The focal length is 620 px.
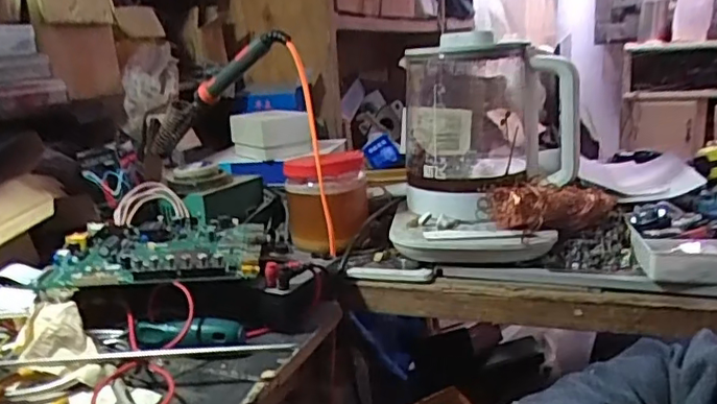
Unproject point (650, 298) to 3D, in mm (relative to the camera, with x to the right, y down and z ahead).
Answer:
(252, 83, 547)

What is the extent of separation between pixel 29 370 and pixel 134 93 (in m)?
0.429

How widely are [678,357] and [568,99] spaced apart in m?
0.348

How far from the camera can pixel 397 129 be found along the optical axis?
1646mm

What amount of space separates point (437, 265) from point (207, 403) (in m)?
0.268

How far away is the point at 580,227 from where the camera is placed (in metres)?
0.633

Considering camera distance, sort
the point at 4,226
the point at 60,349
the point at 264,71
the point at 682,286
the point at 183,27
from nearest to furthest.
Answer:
the point at 60,349, the point at 682,286, the point at 4,226, the point at 183,27, the point at 264,71

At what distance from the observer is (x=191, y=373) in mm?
497

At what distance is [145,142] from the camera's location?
834mm

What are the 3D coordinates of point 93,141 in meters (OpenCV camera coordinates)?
(-0.372, -0.085, 0.849)

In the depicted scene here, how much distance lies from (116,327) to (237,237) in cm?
15.3

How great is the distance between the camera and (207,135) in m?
1.135

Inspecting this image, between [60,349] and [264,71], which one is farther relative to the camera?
[264,71]

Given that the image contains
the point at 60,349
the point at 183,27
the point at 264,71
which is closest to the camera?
the point at 60,349

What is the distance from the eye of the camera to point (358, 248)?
68.1 centimetres

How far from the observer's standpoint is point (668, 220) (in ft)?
2.053

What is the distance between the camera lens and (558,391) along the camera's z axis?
360 mm

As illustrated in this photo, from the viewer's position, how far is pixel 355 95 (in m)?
1.791

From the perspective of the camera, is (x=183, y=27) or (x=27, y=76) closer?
(x=27, y=76)

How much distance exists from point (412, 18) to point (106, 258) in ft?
4.048

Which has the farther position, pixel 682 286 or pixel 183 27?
pixel 183 27

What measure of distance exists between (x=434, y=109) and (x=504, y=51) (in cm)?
17.6

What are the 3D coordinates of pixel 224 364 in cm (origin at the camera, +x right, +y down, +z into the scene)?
(-10.9, 13.3, 50.0)
